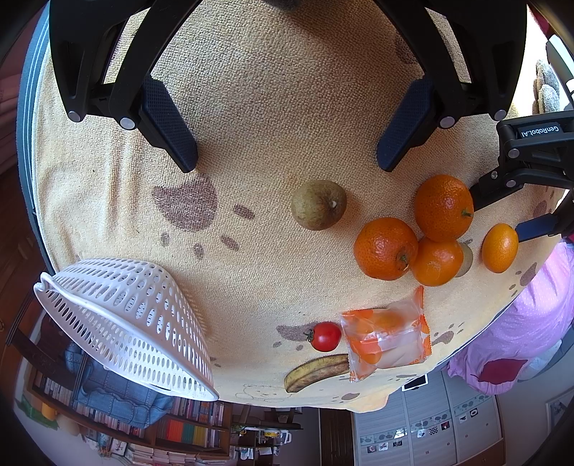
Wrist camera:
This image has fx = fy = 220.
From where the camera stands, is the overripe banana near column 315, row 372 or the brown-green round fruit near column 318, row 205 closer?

The brown-green round fruit.

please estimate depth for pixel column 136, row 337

7.8 inches.

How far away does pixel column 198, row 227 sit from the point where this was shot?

5.3 inches.

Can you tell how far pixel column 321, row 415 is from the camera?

145.4 inches.

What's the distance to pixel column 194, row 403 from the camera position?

46.8 inches.

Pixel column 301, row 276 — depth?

6.3 inches.

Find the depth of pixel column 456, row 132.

3.7 inches.

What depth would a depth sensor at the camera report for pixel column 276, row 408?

89.8 inches.

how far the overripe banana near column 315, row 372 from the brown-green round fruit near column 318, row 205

8.6 inches.

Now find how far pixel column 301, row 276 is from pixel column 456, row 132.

5.8 inches.

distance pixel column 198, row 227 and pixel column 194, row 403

71.7 inches.

